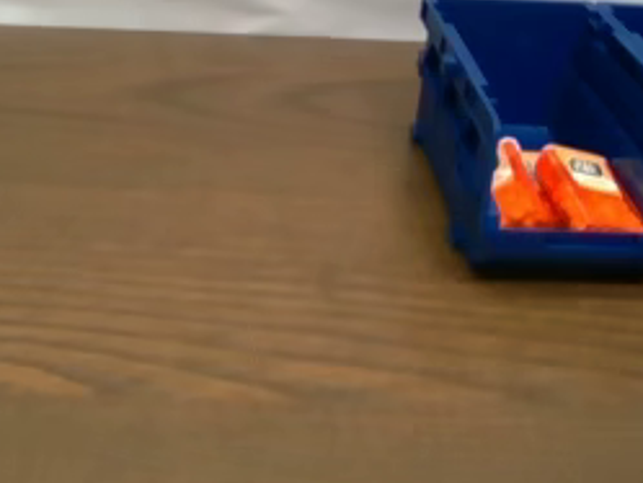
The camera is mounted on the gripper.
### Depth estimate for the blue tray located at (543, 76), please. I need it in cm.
approx. 47.3 cm

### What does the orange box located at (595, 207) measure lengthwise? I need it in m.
approx. 0.048 m

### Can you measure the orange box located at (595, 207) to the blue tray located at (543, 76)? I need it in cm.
approx. 11.7 cm

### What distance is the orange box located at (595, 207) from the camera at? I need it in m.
approx. 0.380 m

